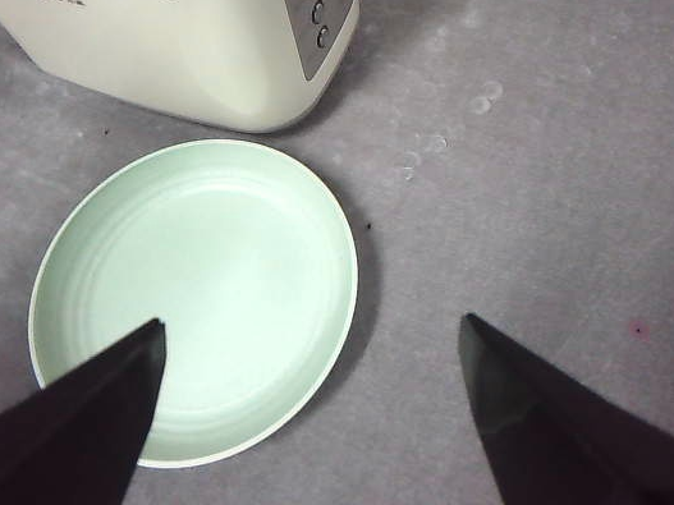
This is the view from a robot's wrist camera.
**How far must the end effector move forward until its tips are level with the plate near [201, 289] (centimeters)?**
Something like 21.3 cm.

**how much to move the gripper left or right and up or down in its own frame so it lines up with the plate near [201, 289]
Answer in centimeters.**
Move the gripper 7.0 cm to the left and 11.4 cm down.

